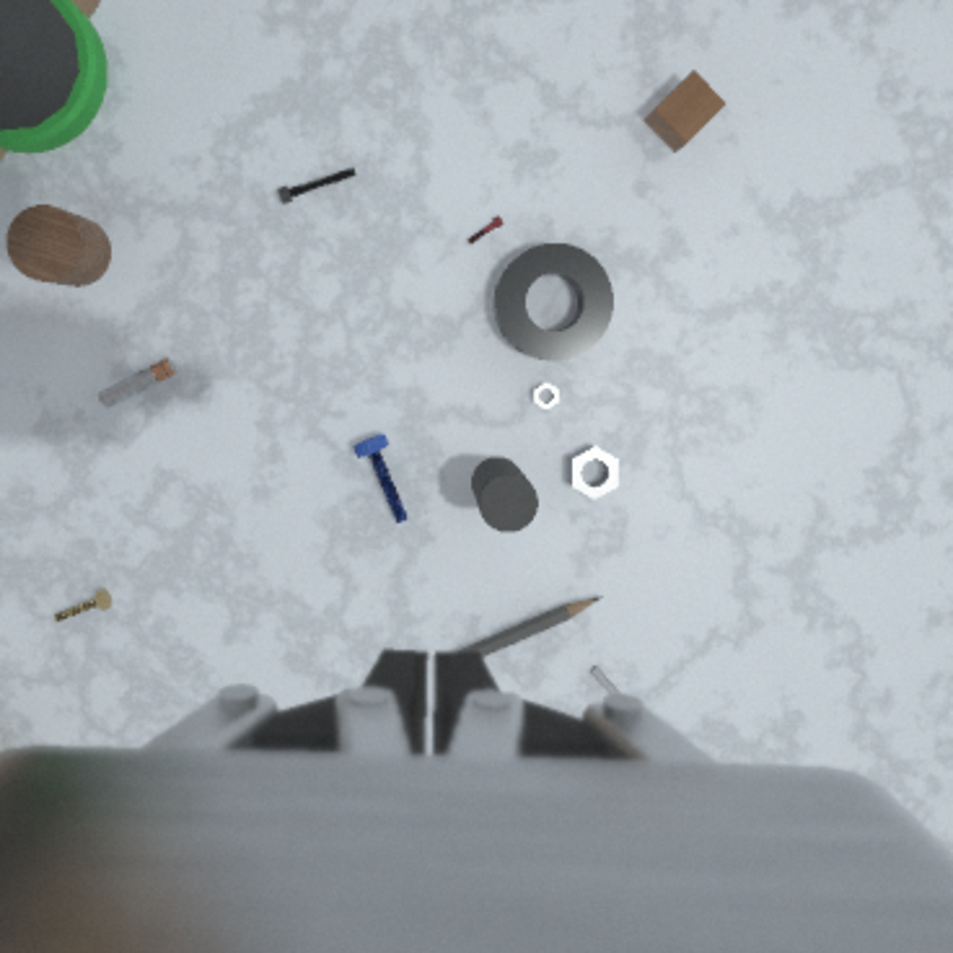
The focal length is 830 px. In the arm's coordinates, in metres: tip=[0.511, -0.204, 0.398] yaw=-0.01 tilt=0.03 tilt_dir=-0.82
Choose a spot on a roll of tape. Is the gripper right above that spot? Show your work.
Roll of tape: pixel (586, 291)
Going straight down, the gripper lands at: (423, 431)
Gap right in the picture: about 0.087 m
Gap up in the picture: about 0.080 m
Picture right, in the arm's axes = (cos(yaw), sin(yaw)) = (cos(-0.01), sin(-0.01)) = (1.000, -0.010)
Picture up, in the arm's axes = (-sin(yaw), cos(yaw)) = (0.010, 1.000)
Move = gap right * picture right + gap up * picture up = 0.087 * (1.000, -0.010) + 0.080 * (0.010, 1.000) = (0.088, 0.079) m
Goal = tip + move = (0.511, -0.204) + (0.088, 0.079) = (0.599, -0.125) m
Length of the move = sqrt(0.088^2 + 0.079^2) = 0.118 m
Lined up (within 0.02 m)? 0.118 >= 0.02, so no
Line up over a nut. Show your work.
Nut: pixel (602, 482)
Going straight down, the gripper lands at: (423, 431)
Gap right in the picture: about 0.102 m
Gap up in the picture: about -0.026 m
Picture right, in the arm's axes = (cos(yaw), sin(yaw)) = (cos(-0.01), sin(-0.01)) = (1.000, -0.010)
Picture up, in the arm's axes = (-sin(yaw), cos(yaw)) = (0.010, 1.000)
Move = gap right * picture right + gap up * picture up = 0.102 * (1.000, -0.010) + (-0.026) * (0.010, 1.000) = (0.102, -0.027) m
Goal = tip + move = (0.511, -0.204) + (0.102, -0.027) = (0.613, -0.231) m
Length of the move = sqrt(0.102^2 + (-0.027)^2) = 0.106 m
Lined up before the move (within 0.02 m)? 0.106 >= 0.02, so no
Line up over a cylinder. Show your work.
Cylinder: pixel (503, 495)
Going straight down, the gripper lands at: (423, 431)
Gap right in the picture: about 0.041 m
Gap up in the picture: about -0.025 m
Picture right, in the arm's axes = (cos(yaw), sin(yaw)) = (cos(-0.01), sin(-0.01)) = (1.000, -0.010)
Picture up, in the arm's axes = (-sin(yaw), cos(yaw)) = (0.010, 1.000)
Move = gap right * picture right + gap up * picture up = 0.041 * (1.000, -0.010) + (-0.025) * (0.010, 1.000) = (0.041, -0.025) m
Goal = tip + move = (0.511, -0.204) + (0.041, -0.025) = (0.552, -0.229) m
Length of the move = sqrt(0.041^2 + (-0.025)^2) = 0.048 m
Lined up before the move (within 0.02 m)? 0.048 >= 0.02, so no
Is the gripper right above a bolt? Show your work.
Bolt: pixel (381, 472)
Going straight down, the gripper lands at: (423, 431)
Gap right in the picture: about -0.022 m
Gap up in the picture: about -0.022 m
Picture right, in the arm's axes = (cos(yaw), sin(yaw)) = (cos(-0.01), sin(-0.01)) = (1.000, -0.010)
Picture up, in the arm's axes = (-sin(yaw), cos(yaw)) = (0.010, 1.000)
Move = gap right * picture right + gap up * picture up = -0.022 * (1.000, -0.010) + (-0.022) * (0.010, 1.000) = (-0.022, -0.022) m
Goal = tip + move = (0.511, -0.204) + (-0.022, -0.022) = (0.489, -0.226) m
Length of the move = sqrt((-0.022)^2 + (-0.022)^2) = 0.031 m
Lined up (within 0.02 m)? 0.031 >= 0.02, so no
